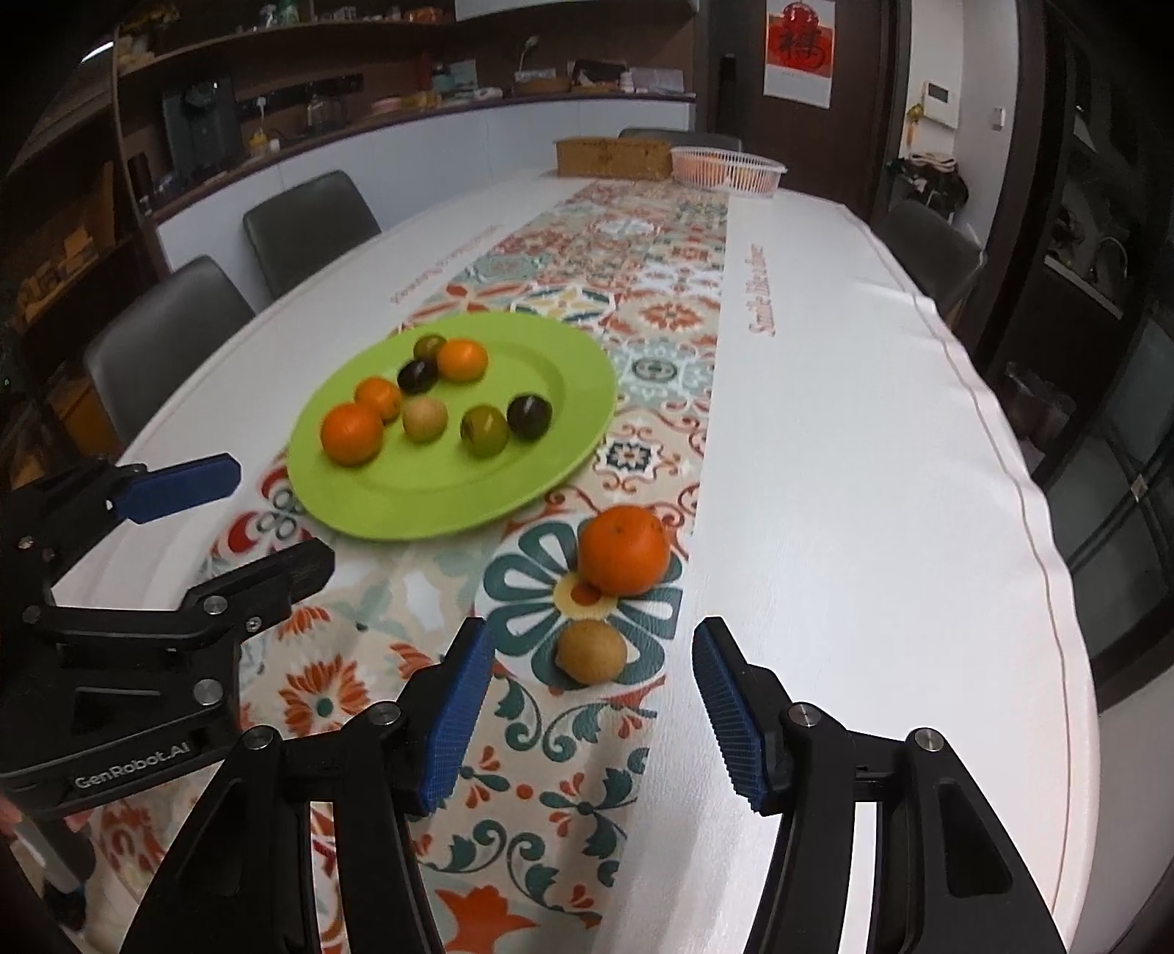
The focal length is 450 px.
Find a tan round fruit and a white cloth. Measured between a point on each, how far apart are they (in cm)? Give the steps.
Tan round fruit: pixel (591, 650), depth ≈ 16.6 cm
White cloth: pixel (881, 441), depth ≈ 26.9 cm
Difference in the image plane ≈ 22.6 cm
Depth difference = 26.9 − 16.6 = 10.3 cm
Distance = √(difference in the image plane² + depth difference²) = √(22.6² + 10.3²) = 24.8 cm
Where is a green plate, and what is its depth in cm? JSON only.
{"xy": [577, 392], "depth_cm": 27.3}
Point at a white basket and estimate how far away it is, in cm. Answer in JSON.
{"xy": [727, 169], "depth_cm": 71.8}
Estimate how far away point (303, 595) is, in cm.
12.0
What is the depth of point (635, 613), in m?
0.20
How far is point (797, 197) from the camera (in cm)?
81.5
